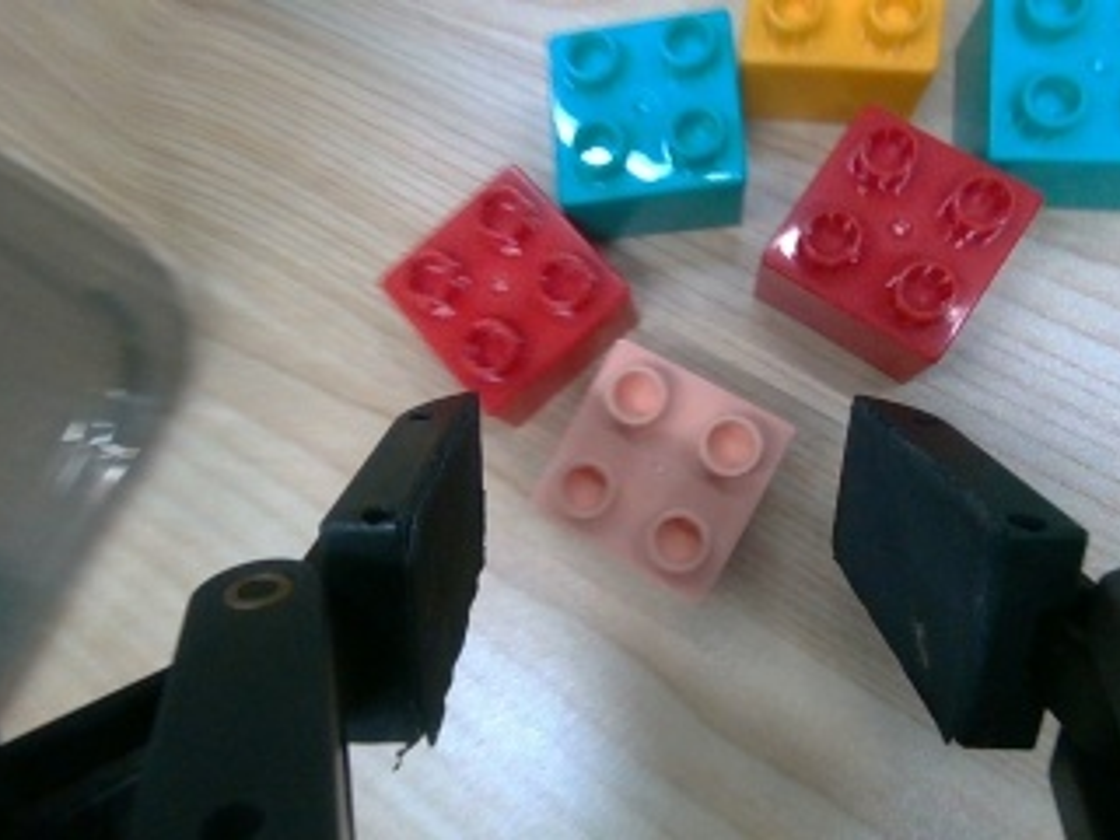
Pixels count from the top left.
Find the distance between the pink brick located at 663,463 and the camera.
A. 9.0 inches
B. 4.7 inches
B. 4.7 inches

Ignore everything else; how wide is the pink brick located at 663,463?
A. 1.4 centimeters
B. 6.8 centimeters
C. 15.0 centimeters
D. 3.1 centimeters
D. 3.1 centimeters

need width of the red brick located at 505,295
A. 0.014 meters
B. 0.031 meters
B. 0.031 meters

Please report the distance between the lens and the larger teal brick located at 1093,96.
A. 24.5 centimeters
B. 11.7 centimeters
B. 11.7 centimeters

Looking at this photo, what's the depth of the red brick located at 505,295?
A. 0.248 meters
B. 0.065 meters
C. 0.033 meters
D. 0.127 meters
D. 0.127 meters

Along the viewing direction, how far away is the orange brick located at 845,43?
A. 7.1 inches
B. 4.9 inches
B. 4.9 inches

